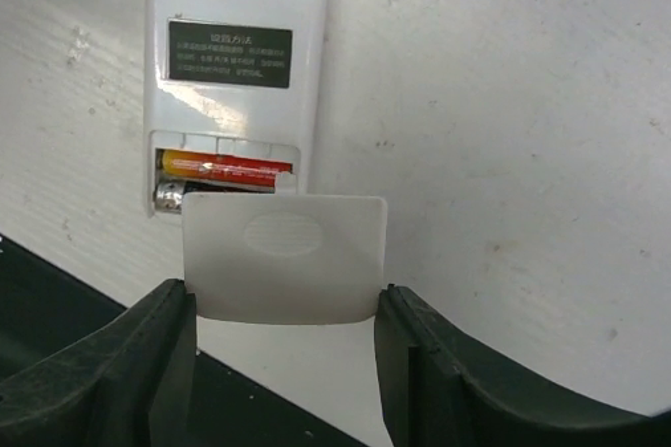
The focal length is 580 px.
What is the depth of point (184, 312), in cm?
13.8
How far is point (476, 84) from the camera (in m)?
0.186
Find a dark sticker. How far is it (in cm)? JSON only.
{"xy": [228, 55], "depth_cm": 17.2}
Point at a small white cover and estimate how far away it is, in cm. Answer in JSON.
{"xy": [283, 251], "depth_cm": 13.9}
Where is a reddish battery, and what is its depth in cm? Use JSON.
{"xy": [232, 169], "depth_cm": 18.6}
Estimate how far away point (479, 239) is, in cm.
20.2
